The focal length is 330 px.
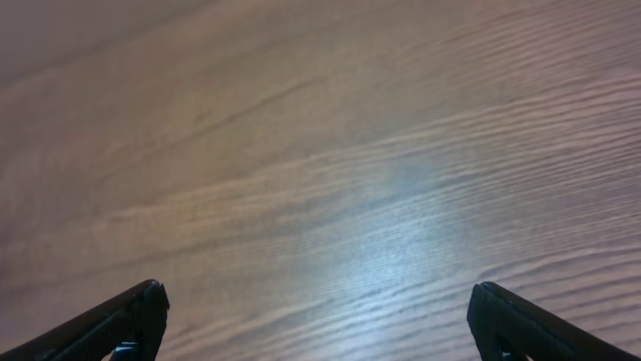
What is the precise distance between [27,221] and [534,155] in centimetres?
68.7

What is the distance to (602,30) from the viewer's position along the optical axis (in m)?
0.353

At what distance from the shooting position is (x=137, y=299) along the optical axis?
0.080 m

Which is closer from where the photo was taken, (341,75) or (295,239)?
(295,239)

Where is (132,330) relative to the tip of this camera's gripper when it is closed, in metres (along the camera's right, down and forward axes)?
(-0.045, 0.002, -0.016)

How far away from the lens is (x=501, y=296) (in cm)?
8.1

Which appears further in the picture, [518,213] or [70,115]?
[70,115]

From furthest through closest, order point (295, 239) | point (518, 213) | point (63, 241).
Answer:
point (63, 241) > point (295, 239) > point (518, 213)

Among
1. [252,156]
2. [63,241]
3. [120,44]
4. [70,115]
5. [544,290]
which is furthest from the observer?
[120,44]

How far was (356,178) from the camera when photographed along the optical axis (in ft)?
1.203

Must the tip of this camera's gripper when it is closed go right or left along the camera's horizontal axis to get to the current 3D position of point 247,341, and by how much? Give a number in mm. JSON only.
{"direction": "left", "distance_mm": 71}

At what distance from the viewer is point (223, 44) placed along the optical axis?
0.528 metres

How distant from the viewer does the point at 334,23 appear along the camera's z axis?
47.5 cm

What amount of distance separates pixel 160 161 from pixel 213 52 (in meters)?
0.200

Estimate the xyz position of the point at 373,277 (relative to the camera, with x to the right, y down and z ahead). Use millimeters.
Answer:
(55, 96, 319)

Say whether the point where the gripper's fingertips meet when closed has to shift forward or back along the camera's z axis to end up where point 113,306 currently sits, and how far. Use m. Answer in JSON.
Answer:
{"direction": "back", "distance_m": 0.022}

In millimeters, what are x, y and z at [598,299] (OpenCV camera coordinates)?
(229, 98, 263)

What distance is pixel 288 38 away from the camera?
0.489 meters

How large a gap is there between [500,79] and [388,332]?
0.976ft

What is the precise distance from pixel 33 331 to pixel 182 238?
22.7 cm

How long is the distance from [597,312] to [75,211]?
2.038ft

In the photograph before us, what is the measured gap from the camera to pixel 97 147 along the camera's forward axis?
20.24 inches

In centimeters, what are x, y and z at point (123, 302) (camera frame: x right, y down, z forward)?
(-4.6, 2.9, 7.6)

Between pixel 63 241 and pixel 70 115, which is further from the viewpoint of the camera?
pixel 70 115

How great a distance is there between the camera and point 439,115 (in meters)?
0.368

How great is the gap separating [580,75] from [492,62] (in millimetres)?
87

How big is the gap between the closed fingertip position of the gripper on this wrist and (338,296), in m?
0.242
